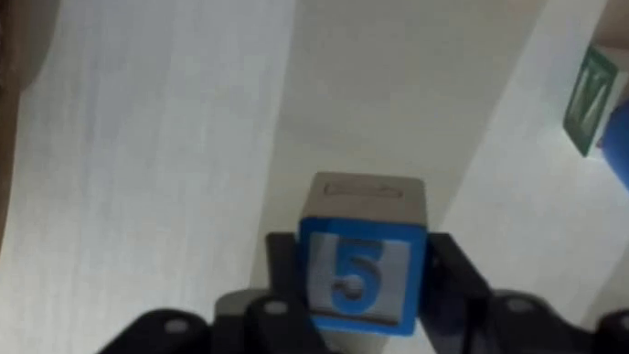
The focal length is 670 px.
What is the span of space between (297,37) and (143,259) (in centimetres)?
11.7

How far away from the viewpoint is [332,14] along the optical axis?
23.7 centimetres

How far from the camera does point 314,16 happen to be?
0.24 m

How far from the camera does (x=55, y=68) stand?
0.25m

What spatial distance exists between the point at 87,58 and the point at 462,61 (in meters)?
0.14

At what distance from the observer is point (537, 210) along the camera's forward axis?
0.26 meters

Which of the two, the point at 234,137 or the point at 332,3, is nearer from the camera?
the point at 332,3

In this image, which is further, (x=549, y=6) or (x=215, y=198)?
(x=215, y=198)

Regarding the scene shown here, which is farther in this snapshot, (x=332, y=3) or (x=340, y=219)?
(x=332, y=3)

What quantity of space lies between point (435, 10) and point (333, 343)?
147 millimetres

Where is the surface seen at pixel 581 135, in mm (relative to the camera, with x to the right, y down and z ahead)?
(86, -13, 233)

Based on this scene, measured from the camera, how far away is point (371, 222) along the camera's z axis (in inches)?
6.09

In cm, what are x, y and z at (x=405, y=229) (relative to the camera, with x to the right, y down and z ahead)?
(2.0, 1.2, 15.5)

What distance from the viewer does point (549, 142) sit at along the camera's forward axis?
25.2cm

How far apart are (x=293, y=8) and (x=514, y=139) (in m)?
0.09

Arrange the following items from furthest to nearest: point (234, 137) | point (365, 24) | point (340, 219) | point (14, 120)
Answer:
point (234, 137), point (365, 24), point (14, 120), point (340, 219)

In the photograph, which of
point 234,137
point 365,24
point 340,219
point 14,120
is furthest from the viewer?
point 234,137

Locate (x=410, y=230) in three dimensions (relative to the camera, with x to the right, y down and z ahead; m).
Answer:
(0.021, 0.012, 0.155)

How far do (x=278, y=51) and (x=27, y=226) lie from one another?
136 mm

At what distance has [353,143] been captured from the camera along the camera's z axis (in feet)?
0.84

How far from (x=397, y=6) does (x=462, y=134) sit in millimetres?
52

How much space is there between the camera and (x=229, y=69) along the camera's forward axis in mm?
247

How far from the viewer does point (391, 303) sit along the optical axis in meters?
0.16
